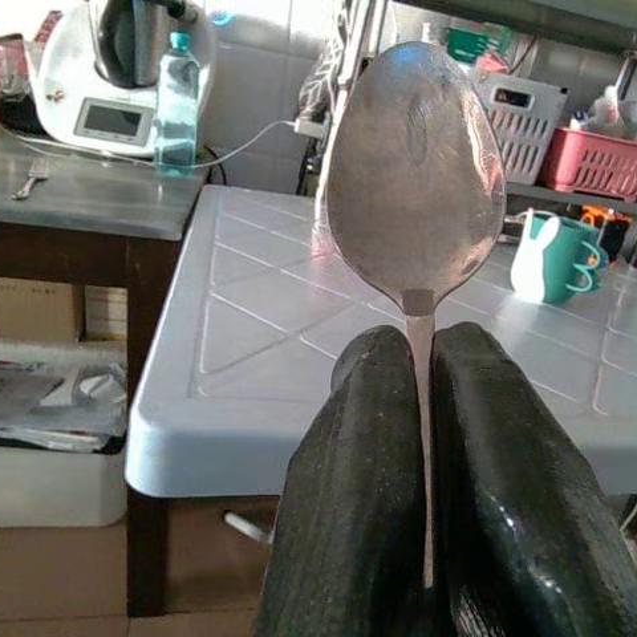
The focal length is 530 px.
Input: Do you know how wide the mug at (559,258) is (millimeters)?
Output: Around 90 mm across.
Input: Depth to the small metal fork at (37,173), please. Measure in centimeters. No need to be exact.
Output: Somewhere near 77 cm.
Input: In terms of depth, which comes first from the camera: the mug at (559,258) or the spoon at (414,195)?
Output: Looks like the spoon.
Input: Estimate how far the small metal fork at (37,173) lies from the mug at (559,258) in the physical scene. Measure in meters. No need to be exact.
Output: Just about 0.73 m.
